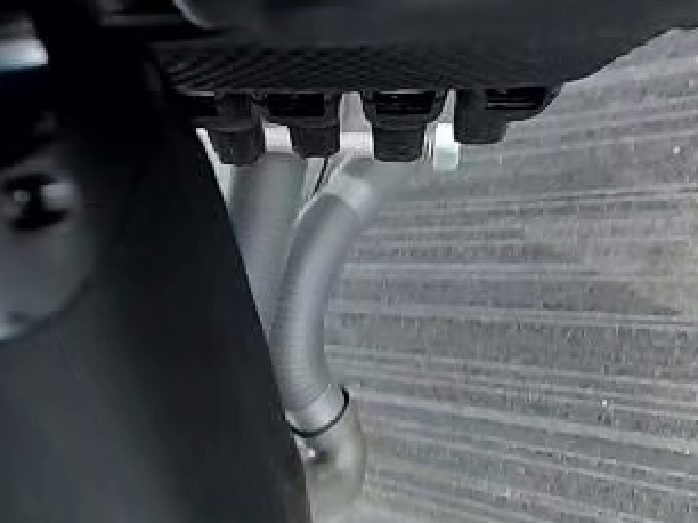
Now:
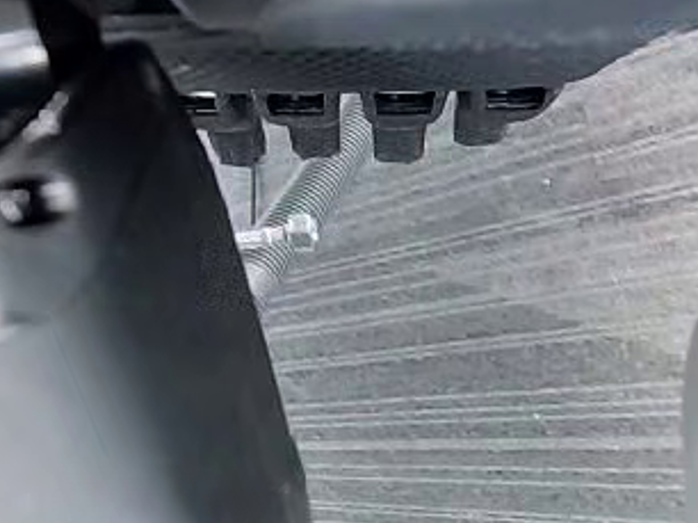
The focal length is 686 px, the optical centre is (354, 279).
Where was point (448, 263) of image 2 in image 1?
[540, 224]
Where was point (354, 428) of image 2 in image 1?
[399, 381]
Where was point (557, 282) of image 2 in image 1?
[662, 263]
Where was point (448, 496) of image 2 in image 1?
[487, 469]
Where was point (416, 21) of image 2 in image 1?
on the gripper
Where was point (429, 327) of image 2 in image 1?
[504, 290]
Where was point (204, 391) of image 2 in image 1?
on the gripper
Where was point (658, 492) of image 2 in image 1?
out of view
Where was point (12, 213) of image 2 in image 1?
on the gripper
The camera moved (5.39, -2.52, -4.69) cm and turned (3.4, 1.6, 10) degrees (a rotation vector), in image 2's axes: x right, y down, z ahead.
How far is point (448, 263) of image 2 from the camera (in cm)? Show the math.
Match in image 1: (540, 224)
Lens distortion: small
Without the rotation = (540, 224) rotated by (-3.4, -1.6, -10) degrees = (510, 235)
Parallax in x = 510 − 448 = 62 px
Pixels from centre = 510 − 354 = 156 px
Depth = (focal length × move right − pixels from centre × move ahead) / parallax = (686 × 5.39 − 156 × (-4.69)) / 62 = (3697.54 − (-731.64)) / 62 = 4429.18 / 62 = 71.4 cm
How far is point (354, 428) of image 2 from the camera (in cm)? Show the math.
Match in image 1: (399, 381)
Lens distortion: small
Without the rotation = (399, 381) rotated by (-3.4, -1.6, -10) degrees = (401, 415)
Parallax in x = 401 − 354 = 47 px
Pixels from centre = 401 − 354 = 47 px
Depth = (focal length × move right − pixels from centre × move ahead) / parallax = (686 × 5.39 − 47 × (-4.69)) / 47 = (3697.54 − (-220.43)) / 47 = 3917.97 / 47 = 83.4 cm
